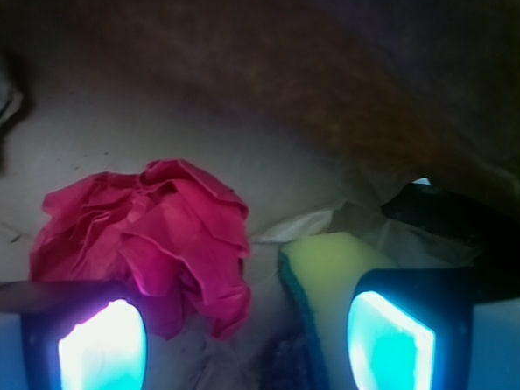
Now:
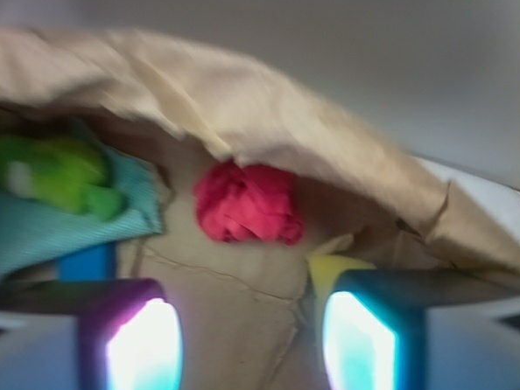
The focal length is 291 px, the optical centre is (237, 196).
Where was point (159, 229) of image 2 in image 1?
out of view
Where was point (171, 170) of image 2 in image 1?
[34, 69]
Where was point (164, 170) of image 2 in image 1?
[22, 67]
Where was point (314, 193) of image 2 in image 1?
[271, 143]
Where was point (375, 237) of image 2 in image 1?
[353, 222]
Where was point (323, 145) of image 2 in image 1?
moved
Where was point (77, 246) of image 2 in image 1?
out of view
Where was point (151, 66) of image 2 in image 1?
out of view
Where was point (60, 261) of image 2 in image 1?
out of view
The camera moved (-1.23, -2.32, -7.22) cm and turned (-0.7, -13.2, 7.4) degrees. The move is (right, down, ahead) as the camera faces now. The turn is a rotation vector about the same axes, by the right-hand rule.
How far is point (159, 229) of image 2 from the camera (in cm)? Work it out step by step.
Match in image 1: out of view, so can't triangulate
Estimated depth: about 17.3 cm
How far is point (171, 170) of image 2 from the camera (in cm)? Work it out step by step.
Match in image 1: (34, 69)
Lens distortion: too large to triangulate
Estimated depth: about 18.6 cm
